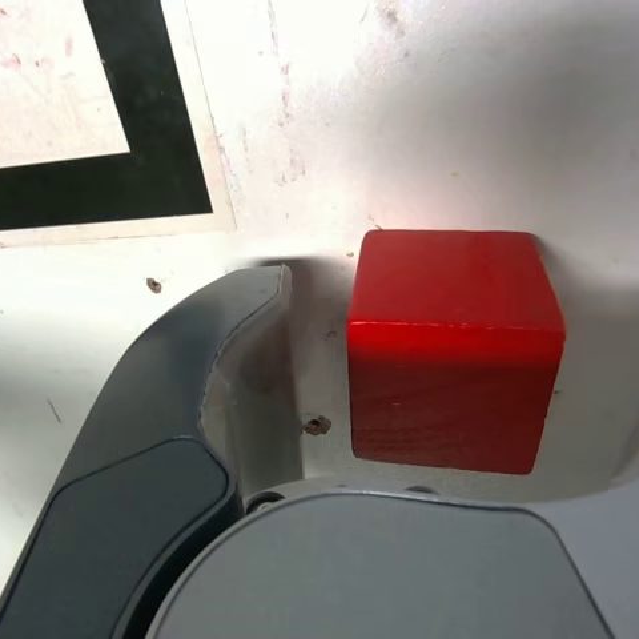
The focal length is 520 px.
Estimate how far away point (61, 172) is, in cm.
14.1
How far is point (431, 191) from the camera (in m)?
0.124
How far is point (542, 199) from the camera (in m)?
0.119
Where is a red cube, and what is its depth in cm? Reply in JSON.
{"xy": [455, 346], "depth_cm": 10.0}
